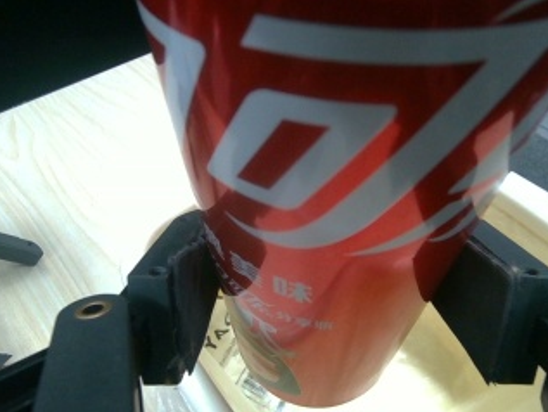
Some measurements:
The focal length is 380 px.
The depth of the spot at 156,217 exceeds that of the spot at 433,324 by seven centimetres.
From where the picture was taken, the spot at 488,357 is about seven centimetres away.
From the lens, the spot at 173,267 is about seven centimetres away.
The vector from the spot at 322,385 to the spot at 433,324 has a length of twenty centimetres.
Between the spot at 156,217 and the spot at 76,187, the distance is nine centimetres.
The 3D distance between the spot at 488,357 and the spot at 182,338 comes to six centimetres.
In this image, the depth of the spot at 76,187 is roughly thirty-five centimetres.
